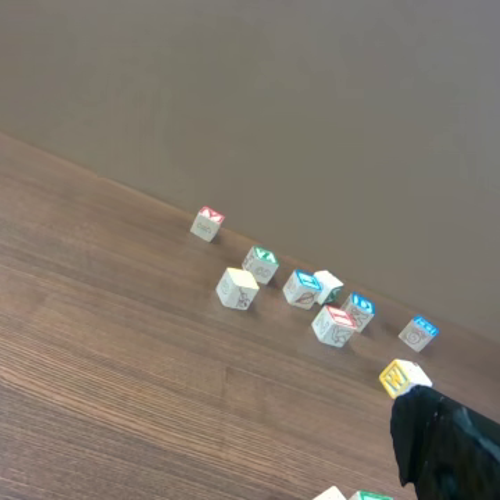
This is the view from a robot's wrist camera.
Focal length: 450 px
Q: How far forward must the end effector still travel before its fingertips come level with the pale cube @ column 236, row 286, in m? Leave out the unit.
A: 0.327
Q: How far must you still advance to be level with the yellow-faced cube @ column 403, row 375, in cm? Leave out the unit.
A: 27.6
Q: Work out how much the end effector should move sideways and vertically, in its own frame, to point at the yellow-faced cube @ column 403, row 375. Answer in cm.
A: 21.6 right, then 23.6 down
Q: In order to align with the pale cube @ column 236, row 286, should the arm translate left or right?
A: right
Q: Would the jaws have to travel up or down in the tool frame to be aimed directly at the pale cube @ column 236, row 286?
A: down
